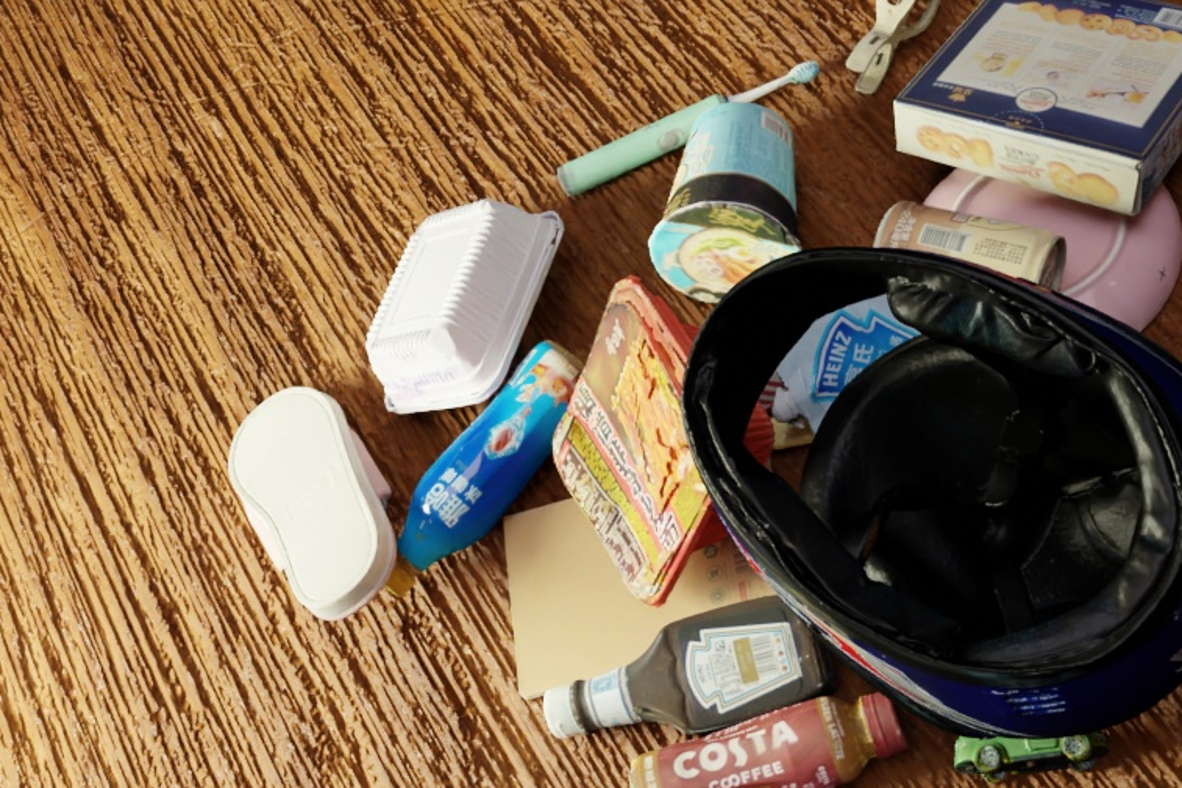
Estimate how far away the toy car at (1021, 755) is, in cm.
87.0
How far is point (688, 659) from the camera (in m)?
0.938
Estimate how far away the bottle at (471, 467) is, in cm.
106.4
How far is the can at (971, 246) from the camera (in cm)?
95.1
